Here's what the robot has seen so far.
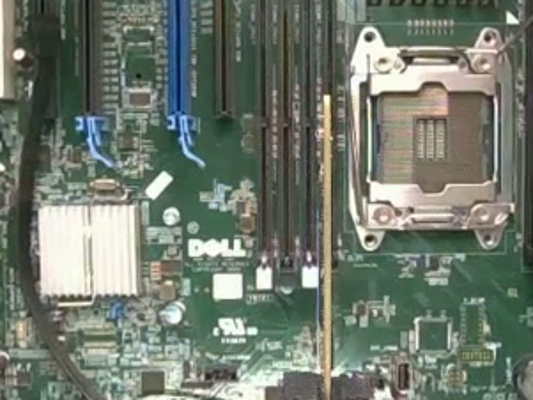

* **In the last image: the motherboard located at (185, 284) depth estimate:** 331 mm.
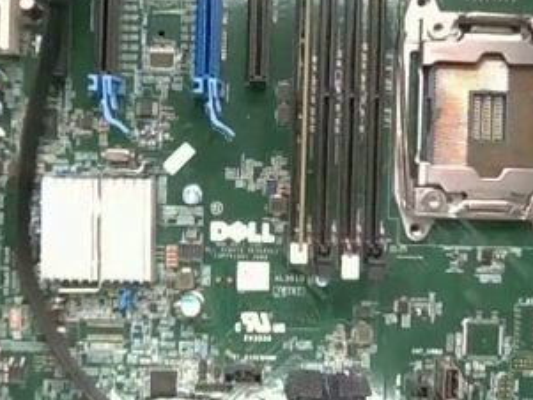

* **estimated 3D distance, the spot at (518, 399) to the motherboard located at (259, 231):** 131 mm.
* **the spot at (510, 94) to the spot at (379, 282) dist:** 95 mm.
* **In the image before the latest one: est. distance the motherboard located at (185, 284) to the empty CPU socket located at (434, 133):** 137 mm.
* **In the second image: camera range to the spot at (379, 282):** 291 mm.
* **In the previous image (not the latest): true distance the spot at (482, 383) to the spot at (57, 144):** 231 mm.
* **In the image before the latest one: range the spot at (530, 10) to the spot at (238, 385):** 224 mm.
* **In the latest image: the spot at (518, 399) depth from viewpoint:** 293 mm.
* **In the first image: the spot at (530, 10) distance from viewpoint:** 319 mm.
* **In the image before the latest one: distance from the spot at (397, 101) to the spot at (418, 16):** 41 mm.
